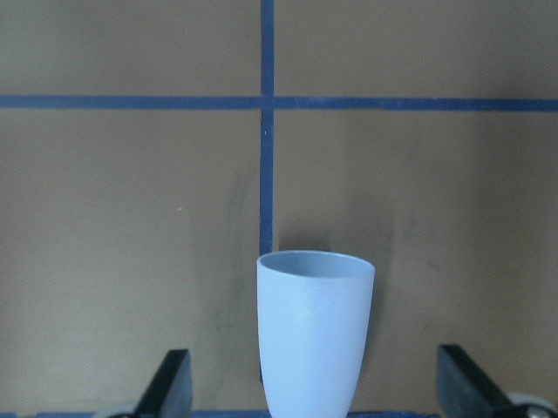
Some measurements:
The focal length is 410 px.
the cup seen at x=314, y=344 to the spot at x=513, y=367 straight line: 0.18 meters.
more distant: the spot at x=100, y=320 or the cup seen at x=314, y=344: The spot at x=100, y=320.
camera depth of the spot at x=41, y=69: 0.30 meters.
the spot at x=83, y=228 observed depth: 0.30 meters.
